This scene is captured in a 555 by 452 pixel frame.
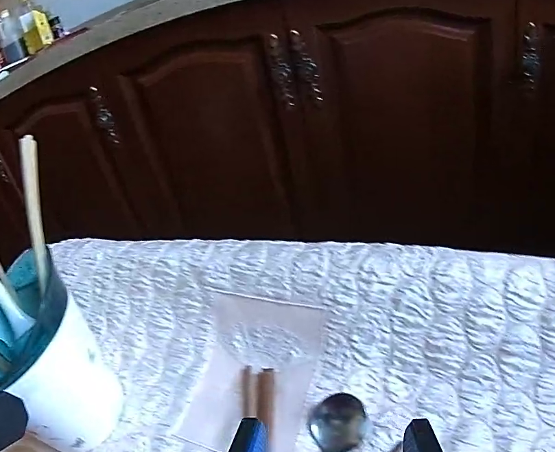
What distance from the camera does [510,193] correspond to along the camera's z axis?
0.779m

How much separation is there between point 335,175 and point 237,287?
546mm

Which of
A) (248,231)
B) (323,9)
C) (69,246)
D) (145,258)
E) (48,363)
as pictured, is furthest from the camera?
(248,231)

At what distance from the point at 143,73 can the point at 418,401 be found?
2.558 feet

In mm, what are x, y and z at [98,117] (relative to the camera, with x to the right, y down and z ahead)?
(-394, -255, 863)

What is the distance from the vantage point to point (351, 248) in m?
0.334

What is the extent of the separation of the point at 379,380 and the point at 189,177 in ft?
2.404

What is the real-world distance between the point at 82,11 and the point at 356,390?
1.514 m

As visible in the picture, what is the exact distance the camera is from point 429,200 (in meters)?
0.839

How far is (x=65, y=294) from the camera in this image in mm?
282

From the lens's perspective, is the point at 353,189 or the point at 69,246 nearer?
the point at 69,246

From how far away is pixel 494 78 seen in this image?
66.3 centimetres

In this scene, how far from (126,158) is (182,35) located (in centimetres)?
31.6

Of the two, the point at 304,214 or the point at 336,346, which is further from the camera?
the point at 304,214

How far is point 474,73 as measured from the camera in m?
0.668

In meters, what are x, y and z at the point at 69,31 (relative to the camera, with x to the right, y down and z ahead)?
(-0.718, -0.710, 1.236)

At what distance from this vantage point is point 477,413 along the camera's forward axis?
9.53 inches

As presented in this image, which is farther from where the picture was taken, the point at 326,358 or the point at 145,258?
the point at 145,258

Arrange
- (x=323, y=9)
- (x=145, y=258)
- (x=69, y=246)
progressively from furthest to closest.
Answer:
(x=323, y=9) → (x=69, y=246) → (x=145, y=258)

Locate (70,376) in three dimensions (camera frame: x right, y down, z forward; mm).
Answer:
(-152, 99, 266)

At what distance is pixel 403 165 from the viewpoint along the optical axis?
80.7cm

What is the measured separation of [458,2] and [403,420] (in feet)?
2.174

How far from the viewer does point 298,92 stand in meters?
0.768
